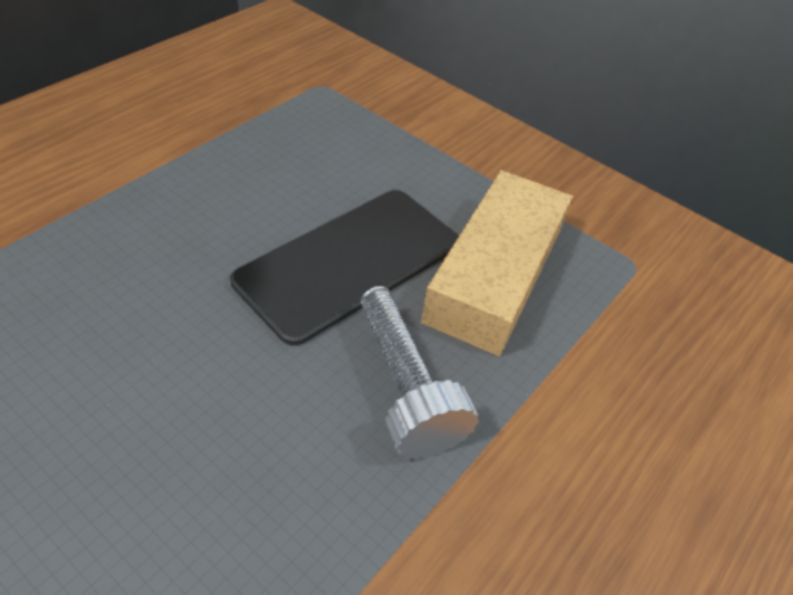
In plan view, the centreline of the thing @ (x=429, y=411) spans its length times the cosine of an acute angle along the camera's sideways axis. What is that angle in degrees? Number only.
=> 69
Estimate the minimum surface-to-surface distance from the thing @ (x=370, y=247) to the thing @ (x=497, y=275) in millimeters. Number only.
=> 5
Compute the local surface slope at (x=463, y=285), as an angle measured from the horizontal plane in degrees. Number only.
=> 0
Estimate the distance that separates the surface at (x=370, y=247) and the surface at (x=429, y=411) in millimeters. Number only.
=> 164
